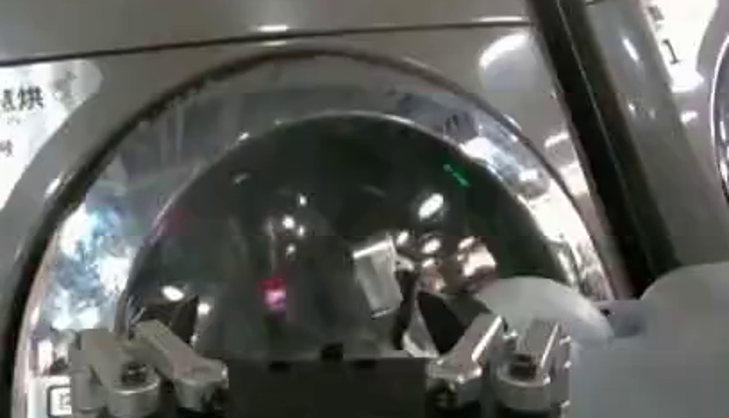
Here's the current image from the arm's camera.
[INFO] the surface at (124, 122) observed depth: 18.0 centimetres
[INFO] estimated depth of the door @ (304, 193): 22.3 centimetres
